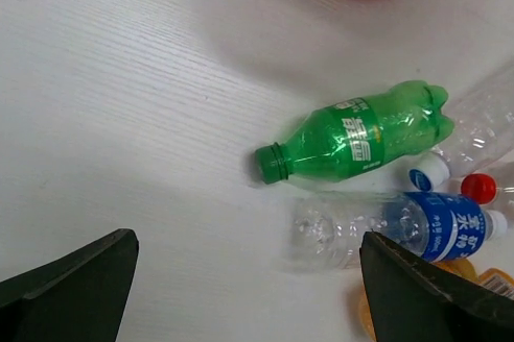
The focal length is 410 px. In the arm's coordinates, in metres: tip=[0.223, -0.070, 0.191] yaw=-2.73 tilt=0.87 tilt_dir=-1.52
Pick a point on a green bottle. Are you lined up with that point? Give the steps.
Green bottle: pixel (357, 138)
Going straight down, the gripper lands at: (165, 196)
Error right in the image ≈ 0.132 m
Error up in the image ≈ 0.045 m
Image right, in the arm's axes = (cos(yaw), sin(yaw)) = (cos(-2.73), sin(-2.73)) = (-0.916, -0.400)
Image up, in the arm's axes = (-sin(yaw), cos(yaw)) = (0.400, -0.916)
Move = error right · image right + error up · image up = 0.132 · (-0.916, -0.400) + 0.045 · (0.400, -0.916) = (-0.103, -0.094) m
Target = tip + move = (0.223, -0.070) + (-0.103, -0.094) = (0.120, -0.164) m
Length of the move = √((-0.103)² + (-0.094)²) = 0.139 m
Lined up (within 0.02 m)? 0.139 ≥ 0.02, so no
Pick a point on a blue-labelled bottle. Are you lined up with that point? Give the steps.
Blue-labelled bottle: pixel (395, 229)
Going straight down, the gripper lands at: (165, 196)
Error right in the image ≈ 0.197 m
Error up in the image ≈ -0.034 m
Image right, in the arm's axes = (cos(yaw), sin(yaw)) = (cos(-2.73), sin(-2.73)) = (-0.916, -0.400)
Image up, in the arm's axes = (-sin(yaw), cos(yaw)) = (0.400, -0.916)
Move = error right · image right + error up · image up = 0.197 · (-0.916, -0.400) + (-0.034) · (0.400, -0.916) = (-0.194, -0.048) m
Target = tip + move = (0.223, -0.070) + (-0.194, -0.048) = (0.029, -0.118) m
Length of the move = √((-0.194)² + (-0.048)²) = 0.200 m
Lined up (within 0.02 m)? 0.200 ≥ 0.02, so no
